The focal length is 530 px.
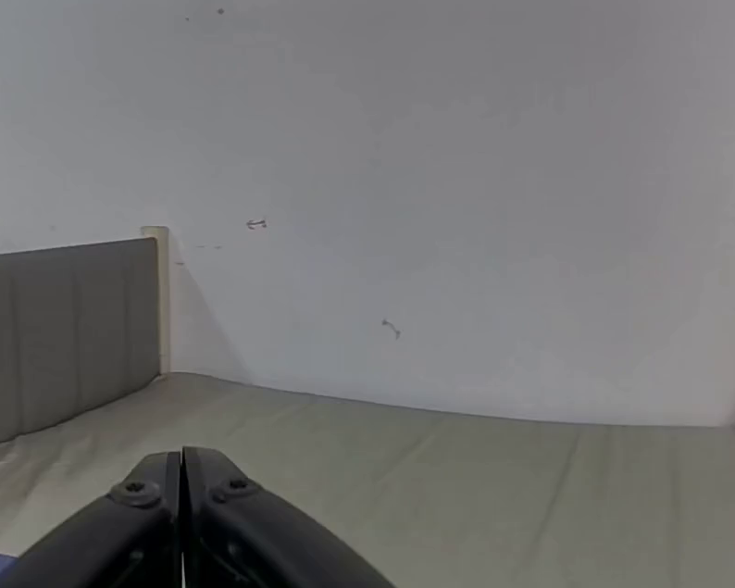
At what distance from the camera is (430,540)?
670 mm

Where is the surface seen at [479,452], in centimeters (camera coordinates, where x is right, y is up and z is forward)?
(20.9, -27.6, 92.6)

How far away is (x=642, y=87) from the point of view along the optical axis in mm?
936

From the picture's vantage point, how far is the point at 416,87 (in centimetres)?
105.5

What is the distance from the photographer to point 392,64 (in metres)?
1.059

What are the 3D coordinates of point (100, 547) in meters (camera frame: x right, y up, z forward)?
(-0.037, -0.040, 0.068)

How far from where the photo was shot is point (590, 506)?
2.421 ft

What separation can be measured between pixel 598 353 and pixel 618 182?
0.329m

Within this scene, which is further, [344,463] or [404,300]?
[404,300]

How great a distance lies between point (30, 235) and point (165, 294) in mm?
567

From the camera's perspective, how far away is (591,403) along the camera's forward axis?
106.9cm

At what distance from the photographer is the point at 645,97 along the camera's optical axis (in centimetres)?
93.8

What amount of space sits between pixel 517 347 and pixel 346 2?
2.659ft

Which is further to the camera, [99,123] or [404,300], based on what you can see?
[99,123]

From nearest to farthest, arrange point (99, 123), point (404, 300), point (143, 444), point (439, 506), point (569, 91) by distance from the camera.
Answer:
point (439, 506), point (143, 444), point (569, 91), point (404, 300), point (99, 123)

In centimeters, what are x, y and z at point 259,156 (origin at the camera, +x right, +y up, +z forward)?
(-24.1, 31.7, 117.7)

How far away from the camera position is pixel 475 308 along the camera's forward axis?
3.628ft

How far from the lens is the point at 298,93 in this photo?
1.123 metres

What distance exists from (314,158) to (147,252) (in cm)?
50.0

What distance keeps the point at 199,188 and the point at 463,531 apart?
0.966 metres

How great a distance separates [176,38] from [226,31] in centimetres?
15.1

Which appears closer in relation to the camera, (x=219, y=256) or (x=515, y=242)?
(x=515, y=242)

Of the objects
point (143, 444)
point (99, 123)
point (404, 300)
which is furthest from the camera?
point (99, 123)
